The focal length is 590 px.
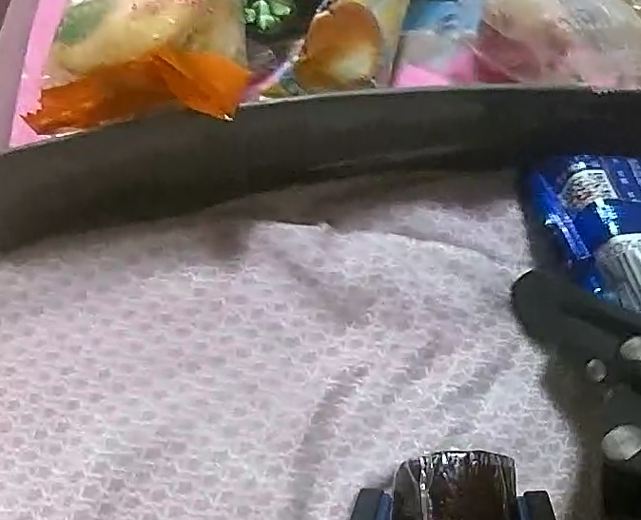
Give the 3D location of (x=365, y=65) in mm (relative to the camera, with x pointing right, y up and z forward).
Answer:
(10, 52, 151)

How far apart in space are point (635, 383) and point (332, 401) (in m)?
0.065

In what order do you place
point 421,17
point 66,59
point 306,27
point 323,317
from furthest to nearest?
1. point 421,17
2. point 306,27
3. point 323,317
4. point 66,59

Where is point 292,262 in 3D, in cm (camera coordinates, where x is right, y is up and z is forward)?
(-0.7, -0.1, 14.4)

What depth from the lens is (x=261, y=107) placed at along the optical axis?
0.127 metres

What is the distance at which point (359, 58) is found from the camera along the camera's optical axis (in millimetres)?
150

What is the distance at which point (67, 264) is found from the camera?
13.9 centimetres

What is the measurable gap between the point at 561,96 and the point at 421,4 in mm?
80

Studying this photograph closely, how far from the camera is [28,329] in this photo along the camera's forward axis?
131mm

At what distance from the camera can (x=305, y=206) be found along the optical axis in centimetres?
15.1

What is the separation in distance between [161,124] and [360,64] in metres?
0.056

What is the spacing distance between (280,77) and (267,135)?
32 millimetres

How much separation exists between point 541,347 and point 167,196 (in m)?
0.101

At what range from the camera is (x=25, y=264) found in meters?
0.138

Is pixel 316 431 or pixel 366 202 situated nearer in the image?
pixel 316 431

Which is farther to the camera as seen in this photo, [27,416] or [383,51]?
[383,51]

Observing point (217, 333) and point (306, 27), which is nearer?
point (217, 333)

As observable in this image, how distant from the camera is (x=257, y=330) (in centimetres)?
13.5

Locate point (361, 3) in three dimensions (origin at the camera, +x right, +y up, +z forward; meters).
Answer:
(0.008, 0.070, 0.149)

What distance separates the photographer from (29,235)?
0.142 metres

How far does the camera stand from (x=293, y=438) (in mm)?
123

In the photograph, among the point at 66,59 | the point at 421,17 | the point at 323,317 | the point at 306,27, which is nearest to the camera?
the point at 66,59

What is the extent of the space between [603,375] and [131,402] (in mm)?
103
